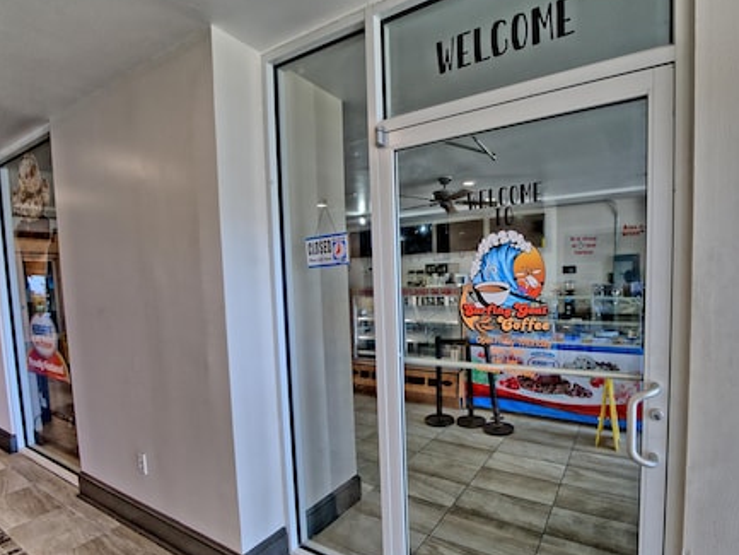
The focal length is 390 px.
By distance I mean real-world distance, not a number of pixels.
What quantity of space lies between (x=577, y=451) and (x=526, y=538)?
1.08 m

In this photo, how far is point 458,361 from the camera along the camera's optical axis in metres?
1.66

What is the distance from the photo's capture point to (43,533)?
8.54 ft

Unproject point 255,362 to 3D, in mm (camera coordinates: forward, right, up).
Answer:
(2040, -543, -447)

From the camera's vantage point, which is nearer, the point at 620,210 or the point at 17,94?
the point at 620,210

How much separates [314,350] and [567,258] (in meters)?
1.46

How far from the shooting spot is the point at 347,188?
231 cm

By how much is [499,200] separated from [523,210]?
11cm

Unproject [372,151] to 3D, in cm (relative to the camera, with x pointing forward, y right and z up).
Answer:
(176, 4, 54)

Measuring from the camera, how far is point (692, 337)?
98cm

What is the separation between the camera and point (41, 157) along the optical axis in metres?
3.51

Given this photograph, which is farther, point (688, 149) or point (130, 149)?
point (130, 149)

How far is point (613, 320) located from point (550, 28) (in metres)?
1.09

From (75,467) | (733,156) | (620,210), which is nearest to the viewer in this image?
(733,156)

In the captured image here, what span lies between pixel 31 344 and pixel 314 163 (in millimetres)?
3323

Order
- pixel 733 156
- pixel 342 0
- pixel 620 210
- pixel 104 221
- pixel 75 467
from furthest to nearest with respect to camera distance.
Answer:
pixel 75 467
pixel 104 221
pixel 342 0
pixel 620 210
pixel 733 156

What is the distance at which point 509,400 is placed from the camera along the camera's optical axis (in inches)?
108

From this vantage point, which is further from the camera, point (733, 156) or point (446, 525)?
point (446, 525)

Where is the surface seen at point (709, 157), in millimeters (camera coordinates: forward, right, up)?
(970, 958, 334)

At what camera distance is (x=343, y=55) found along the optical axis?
2052 millimetres

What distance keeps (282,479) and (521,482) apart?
164 cm

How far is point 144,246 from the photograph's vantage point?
236 centimetres

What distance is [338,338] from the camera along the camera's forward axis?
237 centimetres
